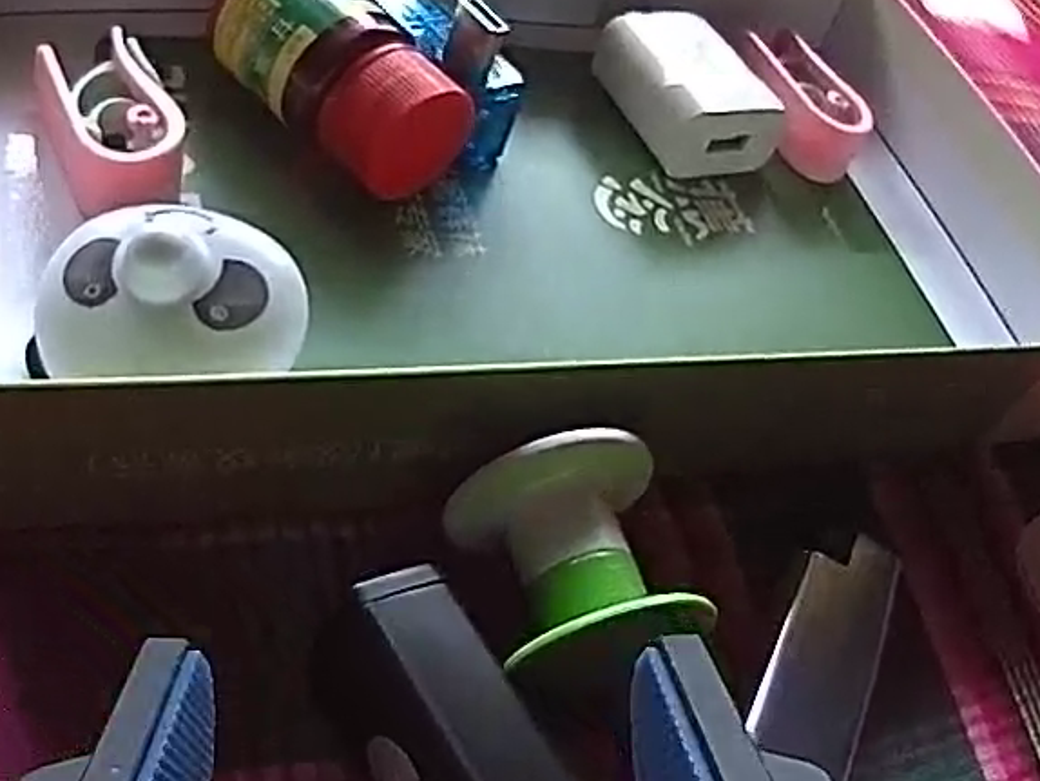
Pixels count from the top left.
[request] in the photo, does the shallow cardboard box at (x=962, y=417) have to go down or up to get to the flat silvery strip at (x=827, y=649)?
[reply] Down.
[request] Keeping the blue translucent block at (x=495, y=87) where it is, which way must the round white panda-faced disc at (x=173, y=296) be moved to reach it, right or left?
[reply] Right.
[request] Using the shallow cardboard box at (x=962, y=417) as the anchor, say whether the glossy brown bottle at (x=345, y=51) is right or left of it in the image.
[reply] Left.
[request] camera frame: the location of the flat silvery strip at (x=827, y=649) relative to the round white panda-faced disc at (x=173, y=296), as left/right, up/down, forward/back distances? Measure in centimeters.
[reply] 10.5 centimetres right / 5.7 centimetres down / 0.0 centimetres forward.
[request] Is the smooth white charger cube at (x=689, y=87) under 2 centimetres wide?
[reply] No.
